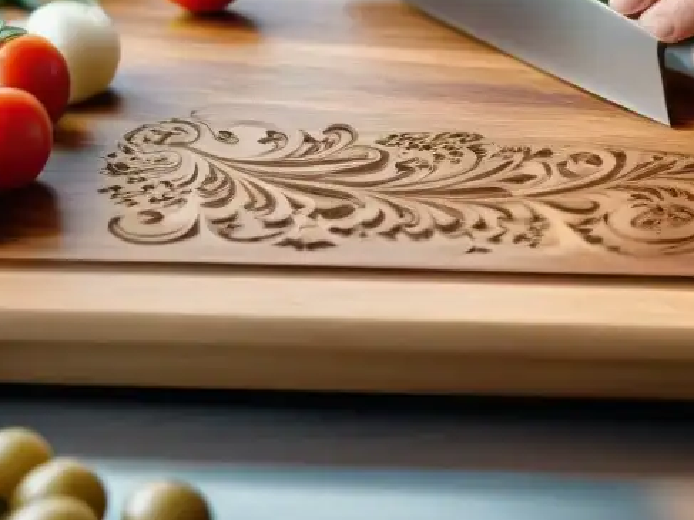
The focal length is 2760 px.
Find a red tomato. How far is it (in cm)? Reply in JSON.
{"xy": [10, 63], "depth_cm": 98.3}
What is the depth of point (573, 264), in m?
0.895
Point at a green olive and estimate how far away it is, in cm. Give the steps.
Pixel: (63, 485)
Endpoints: (20, 482), (107, 493)
Size in pixels = √((107 - 20)² + (493 - 482)²) = 88 px
True size ≈ 2.4 cm
Depth = focal length · true size / size in pixels = 2760 · 2.4 / 88 = 75.3 cm
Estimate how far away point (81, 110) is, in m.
1.024
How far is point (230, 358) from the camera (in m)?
0.867
